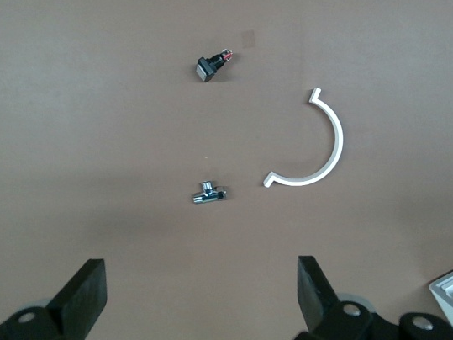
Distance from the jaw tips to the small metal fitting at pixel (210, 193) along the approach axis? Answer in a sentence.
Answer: Moving straight along its axis, the tool tip reaches the level of the small metal fitting at pixel (210, 193) after 41.7 cm.
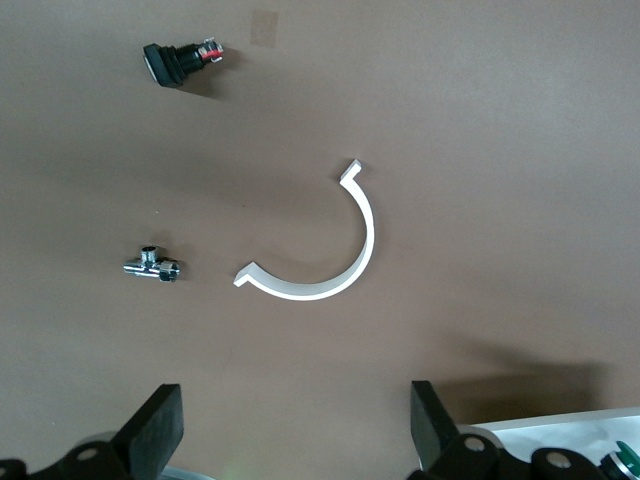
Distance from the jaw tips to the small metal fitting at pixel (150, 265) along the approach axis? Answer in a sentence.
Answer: Moving straight along its axis, the tool tip reaches the level of the small metal fitting at pixel (150, 265) after 28.2 cm.
